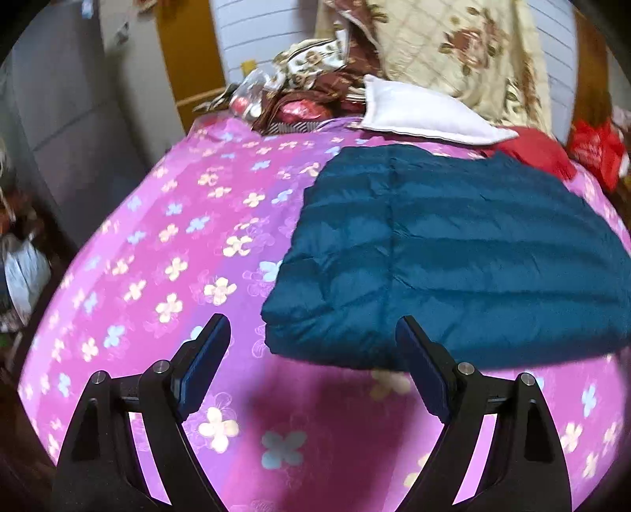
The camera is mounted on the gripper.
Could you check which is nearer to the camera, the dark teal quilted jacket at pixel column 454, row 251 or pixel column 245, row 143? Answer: the dark teal quilted jacket at pixel column 454, row 251
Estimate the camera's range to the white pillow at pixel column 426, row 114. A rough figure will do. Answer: approximately 19 in
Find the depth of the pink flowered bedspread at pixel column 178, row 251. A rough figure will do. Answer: approximately 13 in
